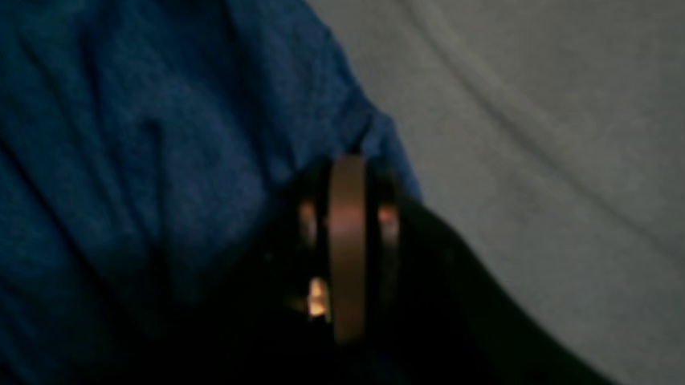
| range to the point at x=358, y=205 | 9.3 cm |
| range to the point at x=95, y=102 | 12.3 cm |
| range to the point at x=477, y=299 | 6.9 cm |
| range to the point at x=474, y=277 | 7.4 cm |
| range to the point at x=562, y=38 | 10.3 cm |
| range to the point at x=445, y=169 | 11.3 cm |
